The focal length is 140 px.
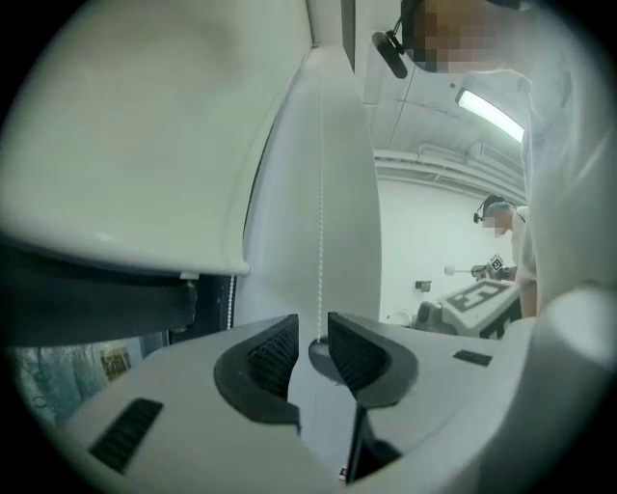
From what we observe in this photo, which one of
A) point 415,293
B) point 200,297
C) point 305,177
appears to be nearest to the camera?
point 200,297

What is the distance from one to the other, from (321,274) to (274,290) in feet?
0.252

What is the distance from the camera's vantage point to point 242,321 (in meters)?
0.209

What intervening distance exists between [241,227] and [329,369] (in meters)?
0.193

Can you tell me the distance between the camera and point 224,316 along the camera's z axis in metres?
0.185

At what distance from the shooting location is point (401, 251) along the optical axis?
5.172ft

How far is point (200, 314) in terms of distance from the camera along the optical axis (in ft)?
0.598

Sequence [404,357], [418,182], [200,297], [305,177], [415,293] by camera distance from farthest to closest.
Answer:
[418,182] → [415,293] → [305,177] → [200,297] → [404,357]

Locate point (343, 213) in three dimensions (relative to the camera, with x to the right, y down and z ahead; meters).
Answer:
(0.053, -0.050, 0.222)

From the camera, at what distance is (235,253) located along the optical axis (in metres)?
0.180

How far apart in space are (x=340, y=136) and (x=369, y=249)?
238 mm

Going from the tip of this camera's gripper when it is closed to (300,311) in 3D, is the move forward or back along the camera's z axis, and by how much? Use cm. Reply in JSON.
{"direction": "forward", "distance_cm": 9.3}

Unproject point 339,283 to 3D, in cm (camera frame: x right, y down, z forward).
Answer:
(4.3, 5.4, 20.2)

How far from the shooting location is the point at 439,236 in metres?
1.559

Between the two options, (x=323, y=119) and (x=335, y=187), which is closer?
(x=335, y=187)

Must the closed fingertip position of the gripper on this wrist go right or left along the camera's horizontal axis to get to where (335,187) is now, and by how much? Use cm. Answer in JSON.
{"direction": "right", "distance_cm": 3.6}

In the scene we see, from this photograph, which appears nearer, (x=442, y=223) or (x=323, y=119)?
(x=323, y=119)

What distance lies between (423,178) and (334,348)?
99.68 inches

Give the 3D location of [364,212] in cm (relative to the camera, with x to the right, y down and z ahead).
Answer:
(8.6, -5.2, 21.7)

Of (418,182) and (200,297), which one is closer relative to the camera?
(200,297)

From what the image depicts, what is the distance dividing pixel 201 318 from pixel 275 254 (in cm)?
15.8

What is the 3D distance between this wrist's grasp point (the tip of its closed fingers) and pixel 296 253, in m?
0.122

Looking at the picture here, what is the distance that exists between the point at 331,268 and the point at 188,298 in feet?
0.725

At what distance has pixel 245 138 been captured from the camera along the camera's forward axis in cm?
17.4

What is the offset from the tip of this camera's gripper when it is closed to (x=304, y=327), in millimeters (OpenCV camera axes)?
(-16, 67, 88)

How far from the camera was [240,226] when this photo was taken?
0.623 feet

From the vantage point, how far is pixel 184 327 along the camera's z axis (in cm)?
17.1
